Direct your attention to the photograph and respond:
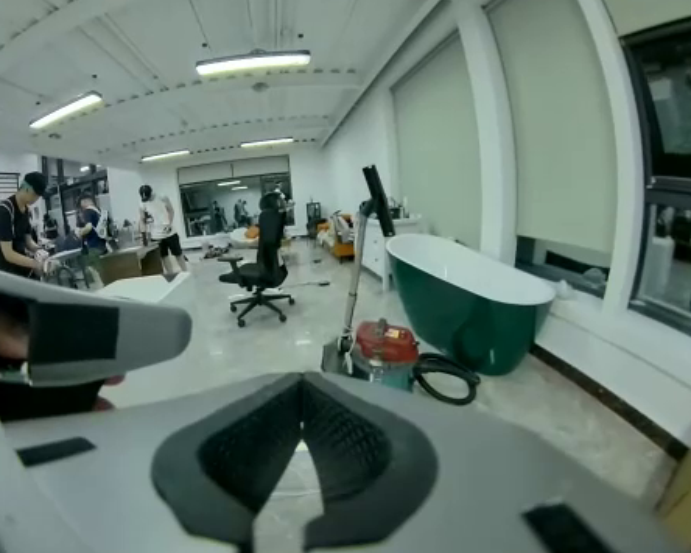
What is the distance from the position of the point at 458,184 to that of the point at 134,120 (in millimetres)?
4924

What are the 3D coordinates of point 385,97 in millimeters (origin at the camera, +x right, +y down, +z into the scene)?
(632, -2438, 2740)

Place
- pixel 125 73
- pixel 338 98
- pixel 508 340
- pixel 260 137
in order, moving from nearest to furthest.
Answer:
1. pixel 508 340
2. pixel 125 73
3. pixel 338 98
4. pixel 260 137

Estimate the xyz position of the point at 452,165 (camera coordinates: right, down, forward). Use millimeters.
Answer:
(1095, -1072, 2149)

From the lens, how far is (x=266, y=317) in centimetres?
213.8

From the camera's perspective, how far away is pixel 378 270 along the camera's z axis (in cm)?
272.7

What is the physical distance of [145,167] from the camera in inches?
150.13

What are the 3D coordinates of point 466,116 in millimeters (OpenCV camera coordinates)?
(1155, -1416, 1795)

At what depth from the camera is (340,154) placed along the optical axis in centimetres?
483.2

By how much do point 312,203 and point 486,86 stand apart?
4.34m

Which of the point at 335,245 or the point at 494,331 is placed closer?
the point at 494,331

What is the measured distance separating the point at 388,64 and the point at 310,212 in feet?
11.36

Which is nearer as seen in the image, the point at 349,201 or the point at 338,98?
the point at 338,98

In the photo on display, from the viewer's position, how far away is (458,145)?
2001mm

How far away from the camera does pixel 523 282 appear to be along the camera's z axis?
136.2 centimetres

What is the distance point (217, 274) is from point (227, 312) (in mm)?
1588

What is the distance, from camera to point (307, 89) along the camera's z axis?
10.072 ft

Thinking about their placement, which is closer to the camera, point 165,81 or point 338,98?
point 165,81

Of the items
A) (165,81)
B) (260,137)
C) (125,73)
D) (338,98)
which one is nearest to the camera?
(125,73)

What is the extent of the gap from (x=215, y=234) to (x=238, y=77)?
11.262 ft

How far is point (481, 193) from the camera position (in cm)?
190.5

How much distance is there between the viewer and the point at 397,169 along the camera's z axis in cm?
307.3

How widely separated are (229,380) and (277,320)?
0.83 m
